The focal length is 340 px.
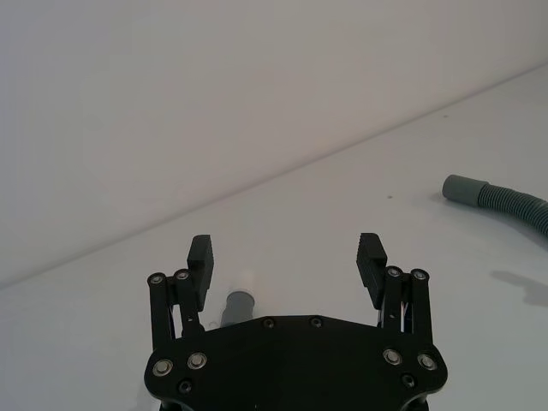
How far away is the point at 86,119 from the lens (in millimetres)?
344

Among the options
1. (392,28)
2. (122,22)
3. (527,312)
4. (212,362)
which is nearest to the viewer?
(212,362)

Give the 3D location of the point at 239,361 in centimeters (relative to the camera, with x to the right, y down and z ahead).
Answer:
(-1.0, 4.6, 9.9)

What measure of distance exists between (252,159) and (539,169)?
0.328 metres

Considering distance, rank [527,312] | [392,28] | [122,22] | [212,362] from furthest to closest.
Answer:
[392,28]
[122,22]
[527,312]
[212,362]

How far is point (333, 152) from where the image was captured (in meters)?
0.507

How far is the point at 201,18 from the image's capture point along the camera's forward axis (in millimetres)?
349

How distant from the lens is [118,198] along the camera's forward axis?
39.6 cm

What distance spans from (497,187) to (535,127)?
19.0 cm

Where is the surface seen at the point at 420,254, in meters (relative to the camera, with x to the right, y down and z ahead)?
(0.133, 0.043, 0.302)

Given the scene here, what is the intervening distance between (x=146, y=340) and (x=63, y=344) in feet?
0.253

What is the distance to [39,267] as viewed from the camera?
15.21 inches

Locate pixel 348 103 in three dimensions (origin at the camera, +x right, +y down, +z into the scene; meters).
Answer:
(0.107, -0.148, 0.479)

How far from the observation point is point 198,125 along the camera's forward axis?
39.9 cm

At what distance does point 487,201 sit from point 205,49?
32.7 cm

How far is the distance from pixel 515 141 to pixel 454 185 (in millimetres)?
145

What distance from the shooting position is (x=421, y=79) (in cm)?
51.8

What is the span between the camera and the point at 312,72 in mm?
432

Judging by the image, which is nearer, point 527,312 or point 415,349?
point 415,349

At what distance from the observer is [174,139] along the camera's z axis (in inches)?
15.50

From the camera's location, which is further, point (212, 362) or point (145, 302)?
point (145, 302)

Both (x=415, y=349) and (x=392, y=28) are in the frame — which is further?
(x=392, y=28)

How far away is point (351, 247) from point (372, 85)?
0.271 m
